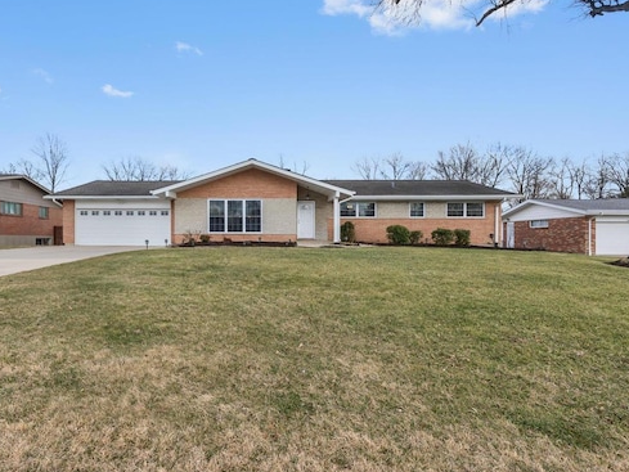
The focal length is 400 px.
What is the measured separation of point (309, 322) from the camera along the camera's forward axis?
5.43 metres

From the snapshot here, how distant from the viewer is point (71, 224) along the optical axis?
20476 mm

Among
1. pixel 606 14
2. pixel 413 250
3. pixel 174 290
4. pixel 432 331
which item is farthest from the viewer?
pixel 413 250

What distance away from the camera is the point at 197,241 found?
62.1 ft

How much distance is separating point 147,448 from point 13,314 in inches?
156

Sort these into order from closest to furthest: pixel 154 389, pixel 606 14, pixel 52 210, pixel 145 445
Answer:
pixel 145 445
pixel 154 389
pixel 606 14
pixel 52 210

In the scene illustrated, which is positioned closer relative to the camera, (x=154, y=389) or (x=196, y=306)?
(x=154, y=389)

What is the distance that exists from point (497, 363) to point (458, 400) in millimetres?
1021

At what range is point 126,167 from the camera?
169ft

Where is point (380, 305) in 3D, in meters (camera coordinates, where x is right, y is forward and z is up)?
(1.00, 6.21, -1.08)

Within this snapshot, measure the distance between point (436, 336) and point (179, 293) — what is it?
410 centimetres

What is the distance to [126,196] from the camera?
66.0 ft

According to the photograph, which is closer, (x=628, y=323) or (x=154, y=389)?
(x=154, y=389)

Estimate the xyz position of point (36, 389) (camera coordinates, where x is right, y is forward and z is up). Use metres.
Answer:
(-2.47, 3.33, -1.36)

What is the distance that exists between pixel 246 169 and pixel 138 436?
16.8 m

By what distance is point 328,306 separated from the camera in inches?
241

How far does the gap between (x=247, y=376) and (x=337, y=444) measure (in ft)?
4.17

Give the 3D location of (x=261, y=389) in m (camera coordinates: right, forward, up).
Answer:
(-0.49, 3.58, -1.41)

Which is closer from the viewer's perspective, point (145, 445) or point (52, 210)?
point (145, 445)

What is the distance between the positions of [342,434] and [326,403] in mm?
457

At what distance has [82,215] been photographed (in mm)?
20414

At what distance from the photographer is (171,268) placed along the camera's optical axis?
9.13 meters

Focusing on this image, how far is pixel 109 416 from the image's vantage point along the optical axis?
3.00 meters
